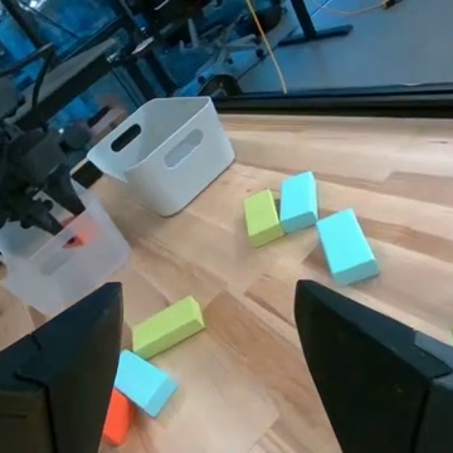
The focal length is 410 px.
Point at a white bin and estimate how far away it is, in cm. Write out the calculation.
Location: (161, 149)
Edges: (129, 185), (214, 108)
Size in pixels = √((214 - 129)² + (185 - 108)²) = 115 px
True size ≈ 13.3 cm
Depth = focal length × true size / size in pixels = 410 × 13.3 / 115 = 47.4 cm
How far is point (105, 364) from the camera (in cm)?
8.7
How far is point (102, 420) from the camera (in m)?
0.086
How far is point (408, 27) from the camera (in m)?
2.458
